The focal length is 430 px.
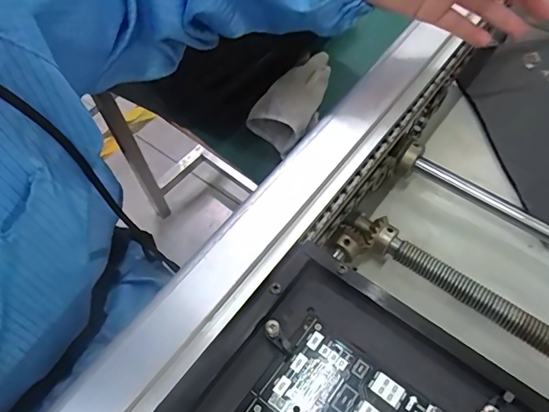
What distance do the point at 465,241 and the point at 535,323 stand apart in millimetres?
107

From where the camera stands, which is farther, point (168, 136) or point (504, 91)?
point (168, 136)

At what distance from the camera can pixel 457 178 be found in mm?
391

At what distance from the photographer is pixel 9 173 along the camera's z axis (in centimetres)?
22.8

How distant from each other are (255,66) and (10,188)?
0.394 meters

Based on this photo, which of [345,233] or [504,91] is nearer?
[345,233]

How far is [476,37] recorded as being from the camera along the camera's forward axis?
0.323m

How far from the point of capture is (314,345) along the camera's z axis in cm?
25.3

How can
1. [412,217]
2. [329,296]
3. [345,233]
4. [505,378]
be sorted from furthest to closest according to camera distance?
1. [412,217]
2. [345,233]
3. [329,296]
4. [505,378]

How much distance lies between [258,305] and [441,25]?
0.857 feet

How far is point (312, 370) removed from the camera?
24.5 centimetres

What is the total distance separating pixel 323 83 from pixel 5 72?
1.324 feet

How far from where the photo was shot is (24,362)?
271 mm

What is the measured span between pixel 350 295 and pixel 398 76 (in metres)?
0.199

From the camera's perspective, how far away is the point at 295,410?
9.26 inches

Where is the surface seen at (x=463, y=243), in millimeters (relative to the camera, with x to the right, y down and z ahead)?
(179, 35, 410)

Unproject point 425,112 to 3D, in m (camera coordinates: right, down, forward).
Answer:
(0.146, -0.091, 0.419)

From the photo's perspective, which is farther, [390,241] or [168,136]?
[168,136]

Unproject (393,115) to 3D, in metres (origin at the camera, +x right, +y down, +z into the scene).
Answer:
(0.091, -0.069, 0.331)

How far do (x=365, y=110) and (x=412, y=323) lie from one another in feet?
0.725

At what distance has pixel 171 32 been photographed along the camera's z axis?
13.68 inches

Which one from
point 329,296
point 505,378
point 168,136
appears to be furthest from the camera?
point 168,136

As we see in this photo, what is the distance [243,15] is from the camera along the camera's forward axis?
37.2 cm
